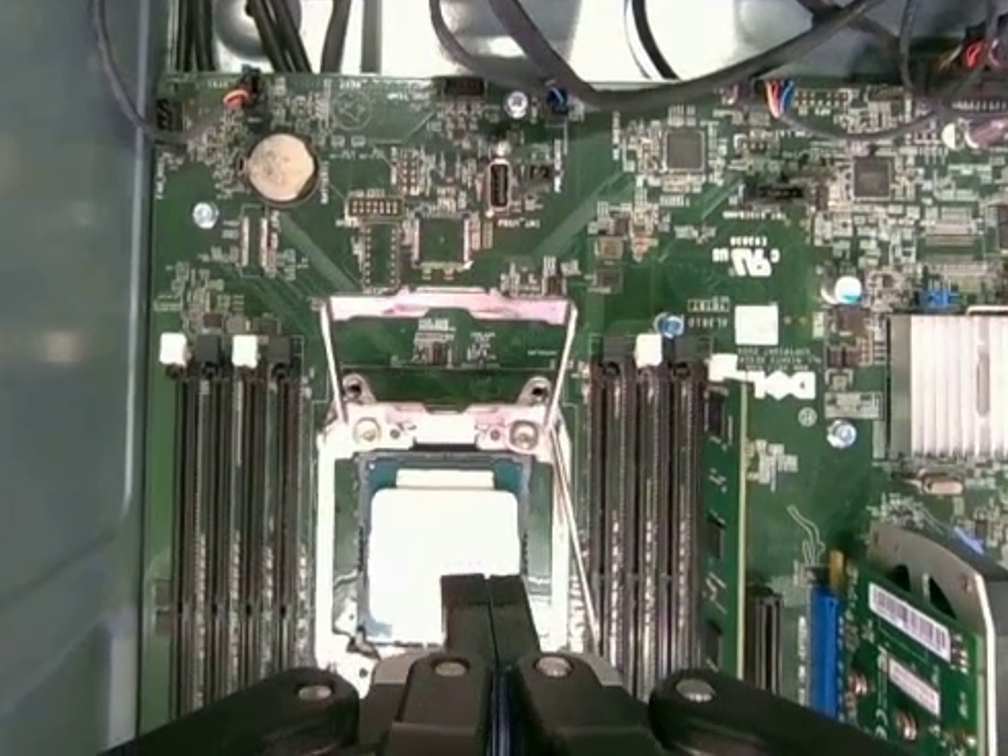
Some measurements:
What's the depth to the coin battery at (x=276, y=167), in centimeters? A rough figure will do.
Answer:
The coin battery at (x=276, y=167) is at a depth of 24 cm.
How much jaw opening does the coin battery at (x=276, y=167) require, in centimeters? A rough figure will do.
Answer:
The coin battery at (x=276, y=167) is approximately 2 cm in width.
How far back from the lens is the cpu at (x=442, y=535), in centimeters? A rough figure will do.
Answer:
The z-distance from the camera to the cpu at (x=442, y=535) is 24 cm.
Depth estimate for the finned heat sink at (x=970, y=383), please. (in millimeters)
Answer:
The estimated depth of the finned heat sink at (x=970, y=383) from the camera is 238 mm.
